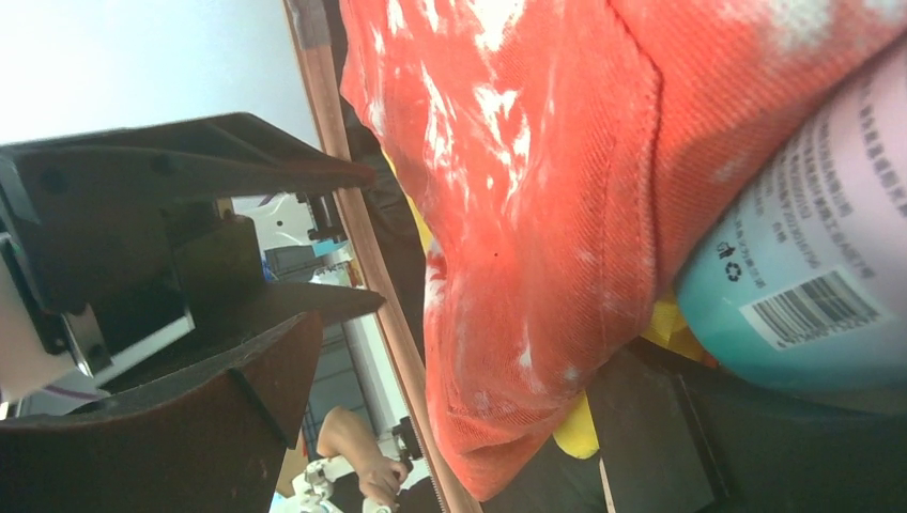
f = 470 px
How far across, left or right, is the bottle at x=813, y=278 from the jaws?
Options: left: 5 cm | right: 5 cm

right: 5 cm

